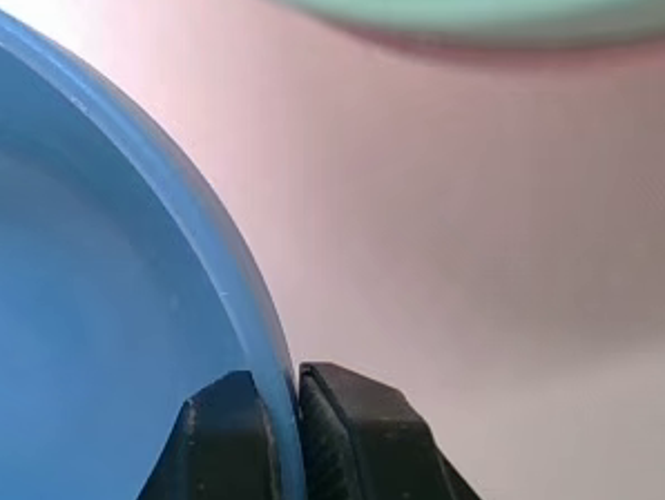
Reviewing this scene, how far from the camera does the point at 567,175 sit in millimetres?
154

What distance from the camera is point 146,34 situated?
195mm

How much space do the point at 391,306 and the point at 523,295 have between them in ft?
0.078

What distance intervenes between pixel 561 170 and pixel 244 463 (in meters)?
0.099

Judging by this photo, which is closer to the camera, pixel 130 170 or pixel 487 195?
pixel 130 170

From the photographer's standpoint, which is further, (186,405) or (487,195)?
(487,195)

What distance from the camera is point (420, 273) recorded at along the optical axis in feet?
0.544

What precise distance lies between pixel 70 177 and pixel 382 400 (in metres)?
0.064

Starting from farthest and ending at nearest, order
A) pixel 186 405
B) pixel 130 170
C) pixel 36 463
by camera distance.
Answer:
pixel 36 463, pixel 130 170, pixel 186 405

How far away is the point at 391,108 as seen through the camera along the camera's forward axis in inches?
6.58

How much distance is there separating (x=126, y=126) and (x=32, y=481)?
84 mm

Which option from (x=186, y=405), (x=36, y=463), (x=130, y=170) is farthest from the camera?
(x=36, y=463)

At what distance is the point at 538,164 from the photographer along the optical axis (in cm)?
15.6

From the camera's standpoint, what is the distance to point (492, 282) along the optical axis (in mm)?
160

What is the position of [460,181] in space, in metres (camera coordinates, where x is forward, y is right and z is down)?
(0.163, 0.022, -0.012)

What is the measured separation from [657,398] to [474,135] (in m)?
0.053

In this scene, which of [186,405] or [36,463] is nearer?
[186,405]

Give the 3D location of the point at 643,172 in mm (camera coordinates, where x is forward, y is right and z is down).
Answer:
(148, 48, -12)

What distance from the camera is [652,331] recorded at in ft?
0.486

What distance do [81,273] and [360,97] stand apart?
0.216 ft

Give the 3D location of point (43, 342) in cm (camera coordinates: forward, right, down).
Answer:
(13.6, -4.6, 1.5)

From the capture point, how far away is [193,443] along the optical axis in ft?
0.238

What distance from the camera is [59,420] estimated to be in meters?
0.139
